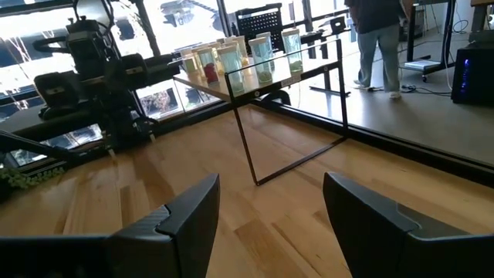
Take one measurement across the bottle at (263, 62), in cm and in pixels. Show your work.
Actual size ≈ 6.8 cm
Opposite edges: (257, 39), (268, 82)
Size in pixels = √((268 − 257)² + (82 − 39)²) = 44 px
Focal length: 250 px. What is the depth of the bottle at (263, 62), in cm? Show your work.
Depth = focal length × actual size ÷ size in pixels = 250 × 6.8 ÷ 44 = 38.6 cm
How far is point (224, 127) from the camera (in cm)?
65.4
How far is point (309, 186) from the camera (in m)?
0.367
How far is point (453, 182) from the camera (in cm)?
31.3
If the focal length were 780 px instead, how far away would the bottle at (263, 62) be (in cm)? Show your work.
Depth = focal length × actual size ÷ size in pixels = 780 × 6.8 ÷ 44 = 120.5 cm
